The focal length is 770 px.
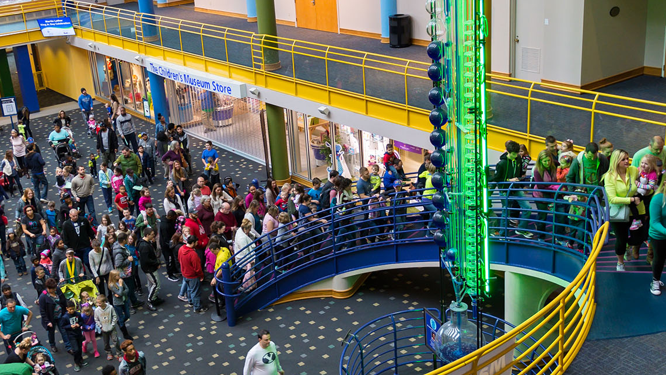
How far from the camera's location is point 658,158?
935cm

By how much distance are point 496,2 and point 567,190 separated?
6.05 meters

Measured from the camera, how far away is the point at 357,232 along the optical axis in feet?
42.6

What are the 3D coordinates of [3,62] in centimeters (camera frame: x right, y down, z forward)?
(-1217, -464, 2748)

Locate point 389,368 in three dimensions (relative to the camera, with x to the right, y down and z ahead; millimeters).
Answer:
(804, 2619, 11204)

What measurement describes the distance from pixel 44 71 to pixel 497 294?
926 inches

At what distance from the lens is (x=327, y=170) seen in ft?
62.4

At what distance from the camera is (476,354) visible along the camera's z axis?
5.80 m

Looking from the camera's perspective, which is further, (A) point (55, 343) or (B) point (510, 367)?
(A) point (55, 343)

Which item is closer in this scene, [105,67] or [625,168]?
[625,168]

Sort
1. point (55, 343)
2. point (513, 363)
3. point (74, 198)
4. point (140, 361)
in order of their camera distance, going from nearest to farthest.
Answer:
1. point (513, 363)
2. point (140, 361)
3. point (55, 343)
4. point (74, 198)

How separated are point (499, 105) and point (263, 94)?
6546 mm

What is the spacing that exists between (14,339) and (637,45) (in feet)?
40.6

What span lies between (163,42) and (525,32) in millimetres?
10682

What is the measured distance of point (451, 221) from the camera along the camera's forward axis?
27.7ft

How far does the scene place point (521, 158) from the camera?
11625mm

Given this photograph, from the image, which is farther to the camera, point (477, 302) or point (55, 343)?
point (55, 343)

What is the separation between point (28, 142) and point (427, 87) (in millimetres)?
12176

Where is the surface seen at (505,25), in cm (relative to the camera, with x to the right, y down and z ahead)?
(338, -320, 1551)

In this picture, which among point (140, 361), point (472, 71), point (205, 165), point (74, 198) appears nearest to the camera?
point (472, 71)

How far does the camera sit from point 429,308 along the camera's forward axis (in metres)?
11.2

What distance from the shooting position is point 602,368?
7.09 m

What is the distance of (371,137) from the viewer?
17.6 metres
